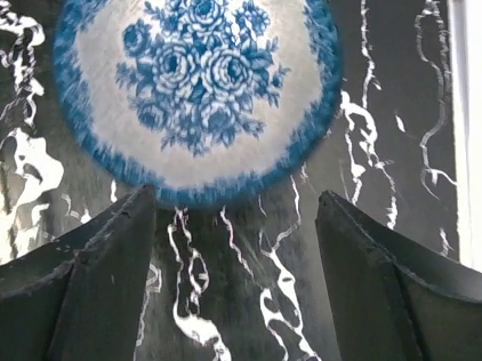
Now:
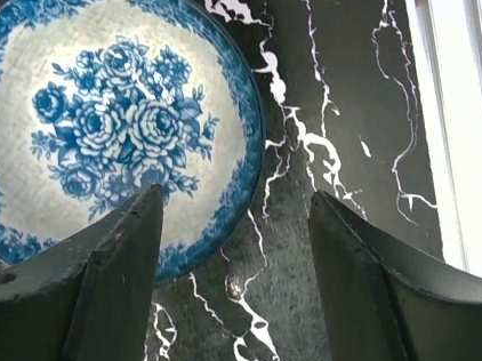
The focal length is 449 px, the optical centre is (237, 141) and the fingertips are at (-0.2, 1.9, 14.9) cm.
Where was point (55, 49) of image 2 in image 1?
out of view
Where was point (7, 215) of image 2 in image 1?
[98, 129]
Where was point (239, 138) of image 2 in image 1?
[313, 84]
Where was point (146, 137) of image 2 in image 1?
[217, 82]
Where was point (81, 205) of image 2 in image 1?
[154, 135]
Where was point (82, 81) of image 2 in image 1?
[167, 23]
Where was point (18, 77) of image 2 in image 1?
[117, 8]
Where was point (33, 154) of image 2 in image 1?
[116, 83]
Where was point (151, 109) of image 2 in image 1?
[224, 56]
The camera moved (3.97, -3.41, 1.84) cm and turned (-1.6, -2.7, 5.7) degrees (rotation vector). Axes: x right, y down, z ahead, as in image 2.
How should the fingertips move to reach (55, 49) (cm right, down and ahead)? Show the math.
Match in image 1: out of view, so can't triangulate
Estimated depth ≈ 18.7 cm
Right of the camera = (x − centre x) × depth / focal length = (55 − 237) × 18.7 / 449 = -7.6 cm
Down from the camera = (y − centre y) × depth / focal length = (49 − 141) × 18.7 / 449 = -3.8 cm
From the fingertips = (right, down, depth) − fingertips = (-7.6, -3.8, 18.7) − (-0.2, 1.9, 14.9) = (-7.4, -5.7, 3.8) cm
Between the fingers? no
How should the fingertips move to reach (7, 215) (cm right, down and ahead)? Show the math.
Match in image 1: (98, 129)
Lens distortion: small
Corrected for the turn = (98, 129) rotated by (1.6, 2.7, -5.7) degrees = (120, 129)
Parallax in x = 120 − 7 = 113 px
Pixels from centre = 120 − 237 = -117 px
Depth = (focal length × move right − pixels from centre × move ahead) / parallax = (449 × 3.97 − (-117) × 1.84) / 113 = (1782.53 − (-215.28)) / 113 = 1997.81 / 113 = 17.7 cm
Right of the camera = (x − centre x) × depth / focal length = (7 − 237) × 17.7 / 449 = -9.1 cm
Down from the camera = (y − centre y) × depth / focal length = (215 − 141) × 17.7 / 449 = 2.9 cm
From the fingertips = (right, down, depth) − fingertips = (-9.1, 2.9, 17.7) − (-0.2, 1.9, 14.9) = (-8.9, 1.0, 2.8) cm
Between the fingers? no
